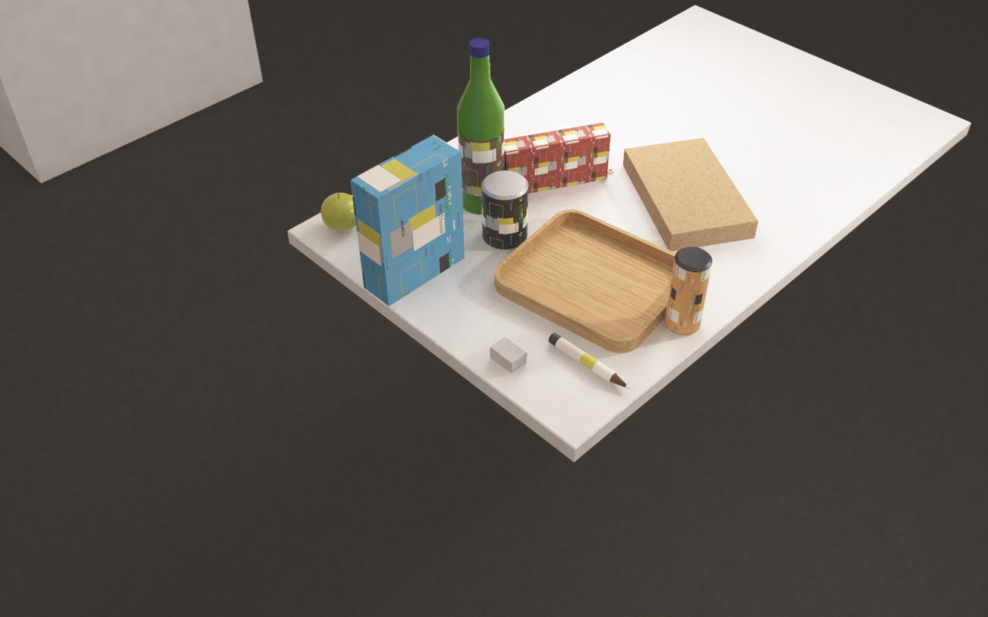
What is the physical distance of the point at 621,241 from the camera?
1675 mm

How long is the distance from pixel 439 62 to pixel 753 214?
187.5 cm

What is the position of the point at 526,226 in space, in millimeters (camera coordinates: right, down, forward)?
(52, -132, 1663)

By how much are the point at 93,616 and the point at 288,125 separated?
161.9 centimetres

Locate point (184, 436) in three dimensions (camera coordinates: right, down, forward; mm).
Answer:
(-667, 277, 2229)

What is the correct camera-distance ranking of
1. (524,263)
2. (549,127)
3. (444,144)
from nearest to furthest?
(444,144) < (524,263) < (549,127)

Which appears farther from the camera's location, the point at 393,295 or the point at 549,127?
the point at 549,127

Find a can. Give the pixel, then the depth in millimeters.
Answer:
(505,210), 1611 millimeters

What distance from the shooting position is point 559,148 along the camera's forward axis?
173.1cm

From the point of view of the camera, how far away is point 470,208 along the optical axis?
1737 mm

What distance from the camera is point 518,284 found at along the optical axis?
5.283ft

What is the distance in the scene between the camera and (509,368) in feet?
4.833

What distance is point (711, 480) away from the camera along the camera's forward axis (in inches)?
84.11

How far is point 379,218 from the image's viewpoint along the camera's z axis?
57.47 inches

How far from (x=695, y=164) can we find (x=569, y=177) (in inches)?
8.55

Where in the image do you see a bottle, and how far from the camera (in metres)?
(479, 127), 1.618 metres

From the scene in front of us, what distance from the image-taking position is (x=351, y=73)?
3.290m

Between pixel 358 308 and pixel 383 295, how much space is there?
95.4 centimetres

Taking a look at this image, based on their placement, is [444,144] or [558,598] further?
[558,598]
